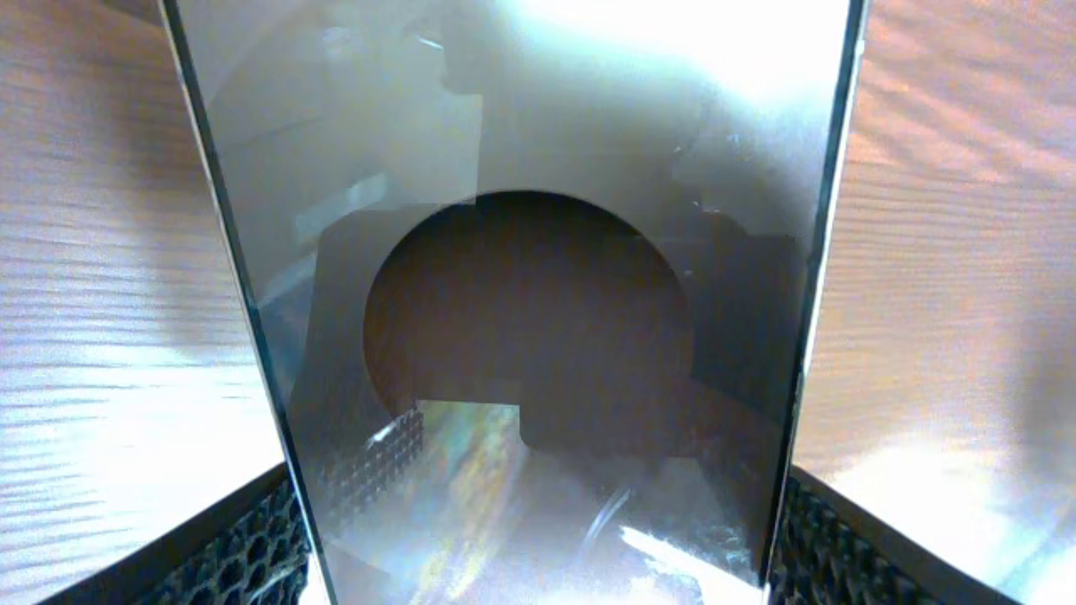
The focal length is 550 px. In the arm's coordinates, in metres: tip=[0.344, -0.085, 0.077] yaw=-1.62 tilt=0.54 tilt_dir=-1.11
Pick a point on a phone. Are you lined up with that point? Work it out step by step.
Phone: at (525, 177)
Where the gripper would land: (536, 496)
Error right in the picture ≈ -0.010 m
Error up in the picture ≈ 0.054 m
Picture right, in the arm's axes = (cos(yaw), sin(yaw)) = (cos(-1.62), sin(-1.62)) = (-0.049, -0.999)
Picture up, in the arm's axes = (-sin(yaw), cos(yaw)) = (0.999, -0.049)
Move = error right × picture right + error up × picture up = -0.010 × (-0.049, -0.999) + 0.054 × (0.999, -0.049) = (0.054, 0.007) m
New position = tip + move = (0.344, -0.085) + (0.054, 0.007) = (0.398, -0.078) m
Distance to move = √(0.054² + 0.007²) = 0.054 m
Lined up (within 0.02 m)? 0.054 ≥ 0.02, so no
